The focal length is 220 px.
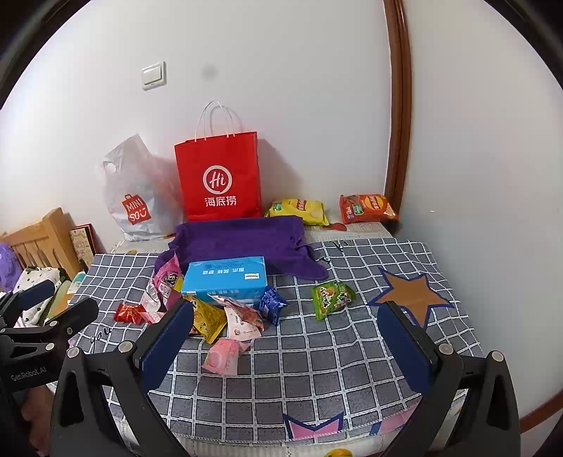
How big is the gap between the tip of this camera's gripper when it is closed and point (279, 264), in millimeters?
323

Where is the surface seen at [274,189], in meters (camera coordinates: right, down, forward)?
(-0.035, -0.167, 0.714)

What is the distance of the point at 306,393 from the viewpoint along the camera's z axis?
0.802 ft

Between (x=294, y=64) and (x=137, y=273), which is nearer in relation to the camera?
(x=137, y=273)

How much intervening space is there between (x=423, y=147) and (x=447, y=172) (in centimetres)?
13.5

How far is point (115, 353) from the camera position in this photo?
2.14 inches

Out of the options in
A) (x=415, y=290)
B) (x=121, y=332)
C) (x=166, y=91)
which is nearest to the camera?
(x=121, y=332)

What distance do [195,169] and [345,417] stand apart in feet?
2.093

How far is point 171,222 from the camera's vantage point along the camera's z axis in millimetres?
603

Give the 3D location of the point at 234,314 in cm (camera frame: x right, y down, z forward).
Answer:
(-8.7, 12.9, 34.9)

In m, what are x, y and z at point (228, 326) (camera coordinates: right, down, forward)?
(-0.095, 0.145, 0.333)

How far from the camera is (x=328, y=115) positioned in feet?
1.960

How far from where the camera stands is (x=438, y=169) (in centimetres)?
47.9

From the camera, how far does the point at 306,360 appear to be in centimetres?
28.8

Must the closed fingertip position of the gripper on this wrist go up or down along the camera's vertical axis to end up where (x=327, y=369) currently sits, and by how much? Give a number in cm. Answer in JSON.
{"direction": "down", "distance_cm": 15.4}

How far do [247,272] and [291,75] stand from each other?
0.576 m

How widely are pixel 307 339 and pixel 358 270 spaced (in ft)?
0.685

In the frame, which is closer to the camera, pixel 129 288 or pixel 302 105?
pixel 129 288

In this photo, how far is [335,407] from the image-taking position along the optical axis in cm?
22.2

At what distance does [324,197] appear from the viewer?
2.436ft

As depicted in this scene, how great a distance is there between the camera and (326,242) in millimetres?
550

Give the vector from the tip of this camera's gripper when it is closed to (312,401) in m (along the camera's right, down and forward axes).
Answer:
(0.036, 0.184, 0.105)

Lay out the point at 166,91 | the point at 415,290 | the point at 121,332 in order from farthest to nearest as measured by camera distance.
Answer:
the point at 166,91 > the point at 415,290 > the point at 121,332

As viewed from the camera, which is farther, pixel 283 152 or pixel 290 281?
pixel 283 152

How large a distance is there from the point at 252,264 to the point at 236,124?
1.476ft

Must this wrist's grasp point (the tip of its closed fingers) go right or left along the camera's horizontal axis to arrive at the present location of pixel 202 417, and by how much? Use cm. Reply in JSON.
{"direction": "left", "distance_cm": 11.3}

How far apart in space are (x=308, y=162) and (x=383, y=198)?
28.6cm
